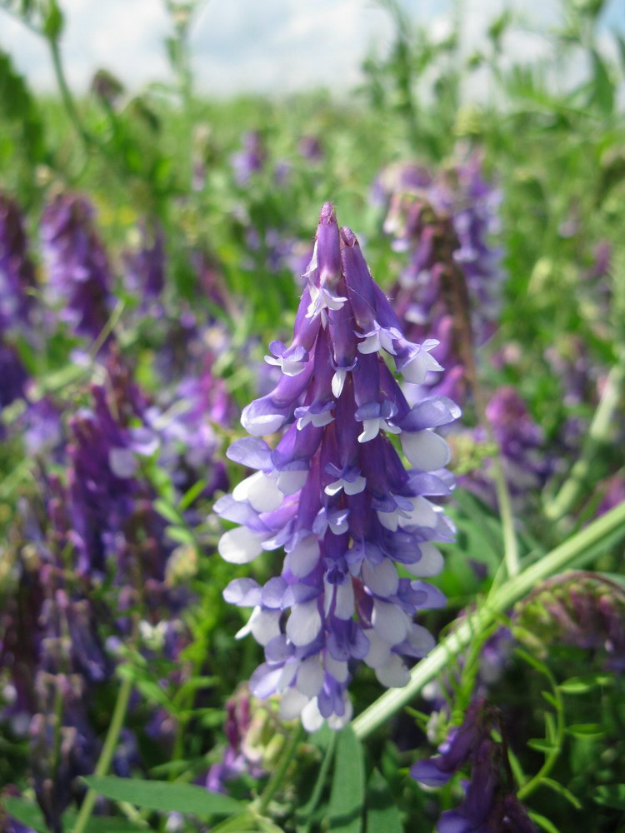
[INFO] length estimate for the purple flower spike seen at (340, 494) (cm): 5.4
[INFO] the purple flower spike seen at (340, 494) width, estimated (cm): 2.3
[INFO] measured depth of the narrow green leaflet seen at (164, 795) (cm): 13.6
